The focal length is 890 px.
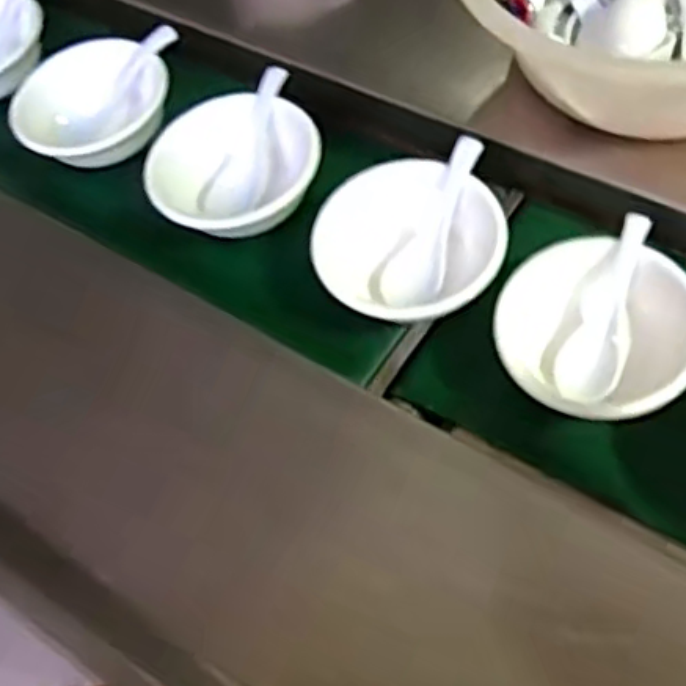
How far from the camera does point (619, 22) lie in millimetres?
525

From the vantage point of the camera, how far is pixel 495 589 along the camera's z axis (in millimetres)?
421

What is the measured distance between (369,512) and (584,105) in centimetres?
27.5

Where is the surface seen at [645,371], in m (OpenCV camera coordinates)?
(0.167, 0.016, 0.477)

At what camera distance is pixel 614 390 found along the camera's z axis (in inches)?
18.98

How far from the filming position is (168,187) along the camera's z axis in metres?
0.604

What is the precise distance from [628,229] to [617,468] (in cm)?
13.6

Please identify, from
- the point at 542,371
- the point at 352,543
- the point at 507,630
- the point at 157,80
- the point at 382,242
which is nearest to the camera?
the point at 507,630

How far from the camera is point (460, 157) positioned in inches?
21.56

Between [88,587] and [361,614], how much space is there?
0.450ft

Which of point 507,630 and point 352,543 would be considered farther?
point 352,543

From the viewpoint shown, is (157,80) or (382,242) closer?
(382,242)

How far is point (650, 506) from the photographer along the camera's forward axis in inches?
18.40

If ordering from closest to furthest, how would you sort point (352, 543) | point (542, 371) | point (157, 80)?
point (352, 543)
point (542, 371)
point (157, 80)

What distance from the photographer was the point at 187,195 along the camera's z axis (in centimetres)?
61.1

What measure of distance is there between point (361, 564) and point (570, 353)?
6.51 inches

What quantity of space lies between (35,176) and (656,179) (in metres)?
0.565

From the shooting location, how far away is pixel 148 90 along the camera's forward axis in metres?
0.682

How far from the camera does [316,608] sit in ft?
1.489

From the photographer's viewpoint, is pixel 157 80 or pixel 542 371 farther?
pixel 157 80

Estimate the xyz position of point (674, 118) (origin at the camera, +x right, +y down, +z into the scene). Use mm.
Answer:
(199, -135, 516)

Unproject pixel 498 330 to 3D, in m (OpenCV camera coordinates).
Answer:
(0.088, -0.007, 0.493)

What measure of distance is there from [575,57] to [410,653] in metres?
0.351
